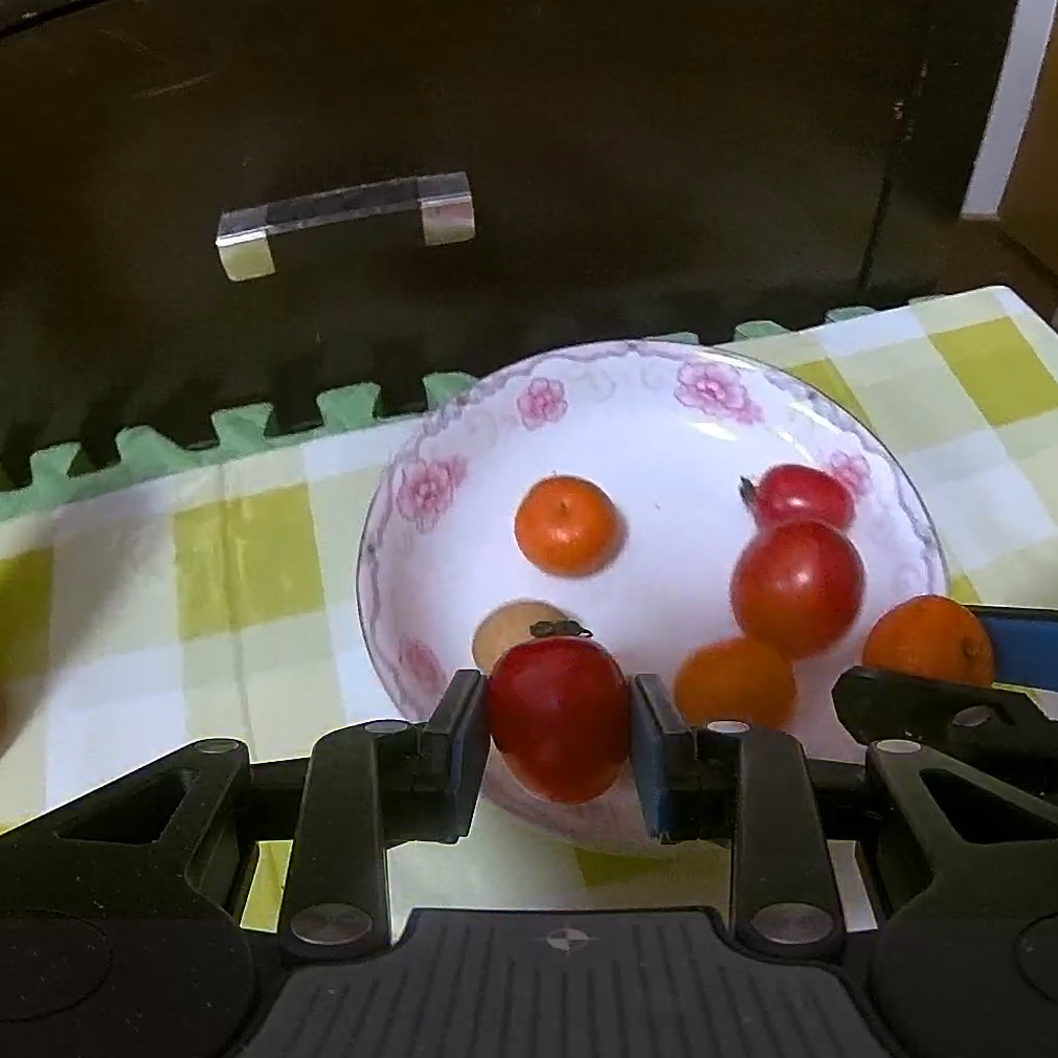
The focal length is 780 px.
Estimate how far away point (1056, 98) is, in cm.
65.5
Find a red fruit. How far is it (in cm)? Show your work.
Pixel: (791, 492)
Edge pixels: (742, 494), (852, 497)
Span in pixels = sqrt((852 - 742)^2 + (497 - 494)^2) = 110 px
True span: about 3.8 cm
Depth = focal length * true span / span in pixels = 780 * 3.8 / 110 = 26.9 cm
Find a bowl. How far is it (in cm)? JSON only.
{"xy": [658, 422], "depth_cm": 28.9}
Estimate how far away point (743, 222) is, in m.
0.303
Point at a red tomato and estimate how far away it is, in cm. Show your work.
Pixel: (797, 582)
Edge pixels: (740, 555), (855, 616)
Span in pixels = sqrt((855 - 740)^2 + (616 - 555)^2) = 130 px
True span: about 3.9 cm
Depth = focal length * true span / span in pixels = 780 * 3.9 / 130 = 23.4 cm
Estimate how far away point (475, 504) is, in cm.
26.7
